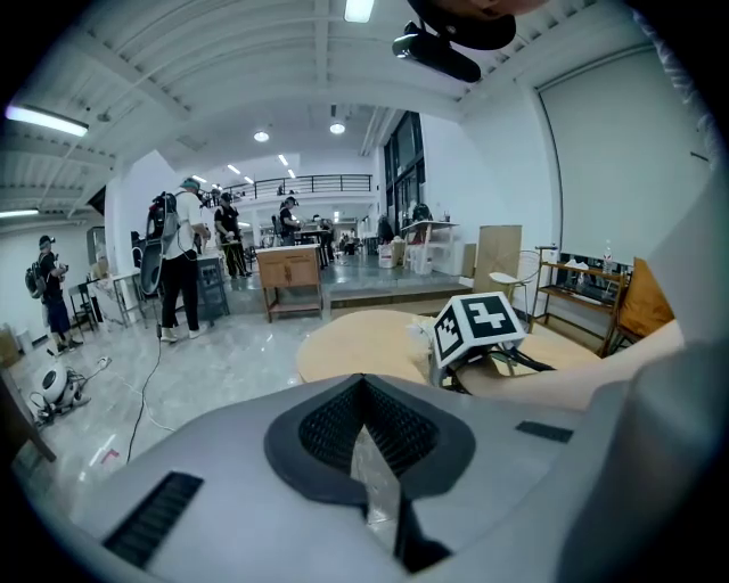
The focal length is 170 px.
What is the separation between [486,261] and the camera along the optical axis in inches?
73.77

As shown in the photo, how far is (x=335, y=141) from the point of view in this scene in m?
5.04

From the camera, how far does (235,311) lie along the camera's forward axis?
6.204 feet

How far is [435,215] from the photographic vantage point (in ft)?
9.58

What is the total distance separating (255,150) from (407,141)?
17.189 feet

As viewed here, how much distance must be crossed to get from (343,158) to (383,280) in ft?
19.00

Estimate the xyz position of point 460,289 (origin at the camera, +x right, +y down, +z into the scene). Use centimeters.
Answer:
(125.0, -1.3, 201.5)

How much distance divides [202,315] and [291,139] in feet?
21.14

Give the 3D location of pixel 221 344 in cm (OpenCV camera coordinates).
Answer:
(-124.4, 47.6, 123.9)

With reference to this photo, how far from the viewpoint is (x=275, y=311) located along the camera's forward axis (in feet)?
5.47

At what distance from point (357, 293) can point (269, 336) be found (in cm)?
101.9

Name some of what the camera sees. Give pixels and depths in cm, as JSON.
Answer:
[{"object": "wooden cabinet", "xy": [289, 273], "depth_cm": 156.3}]

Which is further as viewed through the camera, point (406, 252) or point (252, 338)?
point (406, 252)

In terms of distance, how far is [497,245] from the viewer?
66.91 inches

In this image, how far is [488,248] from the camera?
1836 mm

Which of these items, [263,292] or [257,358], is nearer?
[257,358]

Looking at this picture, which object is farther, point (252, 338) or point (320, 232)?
point (320, 232)

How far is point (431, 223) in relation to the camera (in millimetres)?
2111
